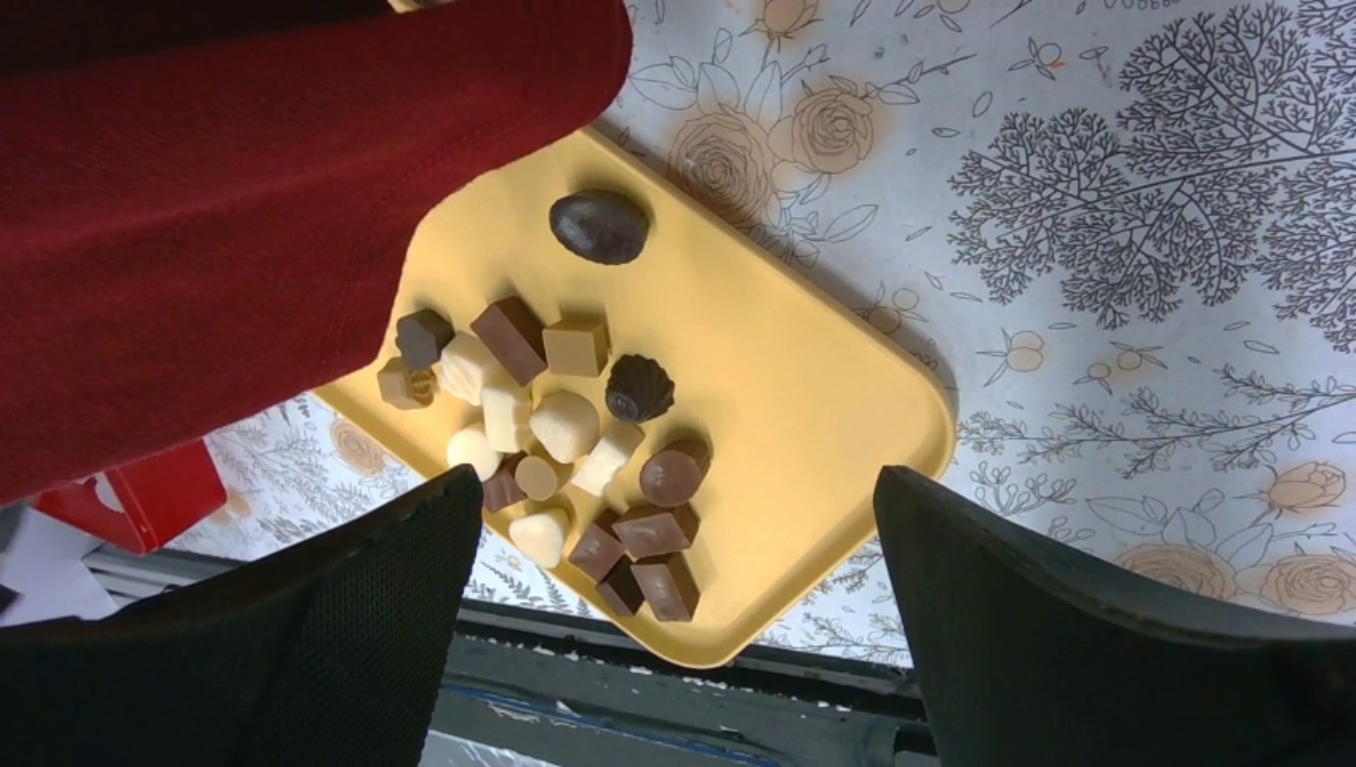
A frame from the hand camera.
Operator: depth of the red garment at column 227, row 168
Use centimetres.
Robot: 10.5 cm
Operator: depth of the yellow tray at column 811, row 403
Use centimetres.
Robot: 26.8 cm
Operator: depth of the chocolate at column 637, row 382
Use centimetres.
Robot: 28.5 cm
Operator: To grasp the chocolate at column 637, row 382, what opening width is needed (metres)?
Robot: 0.028 m
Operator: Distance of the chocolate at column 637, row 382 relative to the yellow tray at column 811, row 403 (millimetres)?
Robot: 71 mm
